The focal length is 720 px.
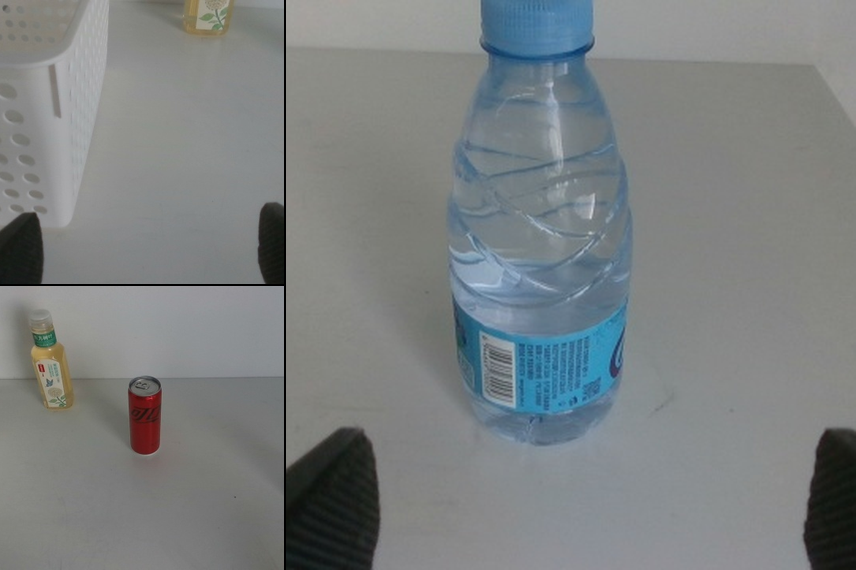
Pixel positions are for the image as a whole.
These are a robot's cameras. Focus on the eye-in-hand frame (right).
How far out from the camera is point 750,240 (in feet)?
1.334

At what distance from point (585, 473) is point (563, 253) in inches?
3.84

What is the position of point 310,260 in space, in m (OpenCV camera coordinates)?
(-0.136, -0.013, 0.372)

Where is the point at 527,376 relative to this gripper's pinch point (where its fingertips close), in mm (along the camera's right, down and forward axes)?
(-20, 1, 136)

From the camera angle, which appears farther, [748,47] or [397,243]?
[748,47]

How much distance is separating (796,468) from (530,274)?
5.46 inches

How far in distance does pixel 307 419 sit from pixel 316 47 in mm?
406

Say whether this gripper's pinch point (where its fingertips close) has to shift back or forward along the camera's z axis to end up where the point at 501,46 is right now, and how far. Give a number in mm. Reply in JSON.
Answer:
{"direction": "forward", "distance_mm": 79}

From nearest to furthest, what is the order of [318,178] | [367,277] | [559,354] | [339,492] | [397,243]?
1. [339,492]
2. [559,354]
3. [367,277]
4. [397,243]
5. [318,178]

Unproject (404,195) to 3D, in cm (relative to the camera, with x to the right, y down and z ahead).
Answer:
(-10.0, -5.3, 42.5)

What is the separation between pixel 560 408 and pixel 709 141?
29.1 cm

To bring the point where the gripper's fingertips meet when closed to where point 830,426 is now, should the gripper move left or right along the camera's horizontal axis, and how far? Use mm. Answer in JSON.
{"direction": "right", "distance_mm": 104}

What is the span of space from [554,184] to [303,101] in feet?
1.203

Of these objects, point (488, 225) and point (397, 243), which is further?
point (397, 243)

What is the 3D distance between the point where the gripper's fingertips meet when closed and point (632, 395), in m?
0.194

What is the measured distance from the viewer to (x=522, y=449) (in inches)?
11.25

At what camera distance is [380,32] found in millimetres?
597

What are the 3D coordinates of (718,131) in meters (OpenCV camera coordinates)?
(0.105, -0.108, 0.510)

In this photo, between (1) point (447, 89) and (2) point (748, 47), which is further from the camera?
(2) point (748, 47)

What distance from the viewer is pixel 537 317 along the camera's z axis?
0.789 feet

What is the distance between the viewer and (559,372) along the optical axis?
10.06 inches

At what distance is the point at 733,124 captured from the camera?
1.707 feet

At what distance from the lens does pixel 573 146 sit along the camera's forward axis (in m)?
0.213

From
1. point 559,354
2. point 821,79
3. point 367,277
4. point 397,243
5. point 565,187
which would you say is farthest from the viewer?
point 821,79

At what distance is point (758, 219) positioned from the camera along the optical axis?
425mm

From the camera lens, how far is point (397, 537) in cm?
25.3

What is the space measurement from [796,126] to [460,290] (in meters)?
0.360
